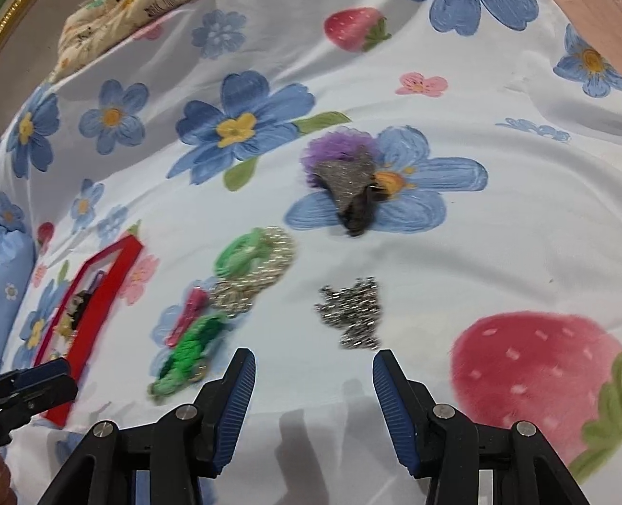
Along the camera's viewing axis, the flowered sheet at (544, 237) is 156 millimeters out.
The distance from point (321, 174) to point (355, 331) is 148 millimeters.
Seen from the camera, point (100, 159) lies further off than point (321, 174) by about 255 millimeters.
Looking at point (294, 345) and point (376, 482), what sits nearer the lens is point (376, 482).
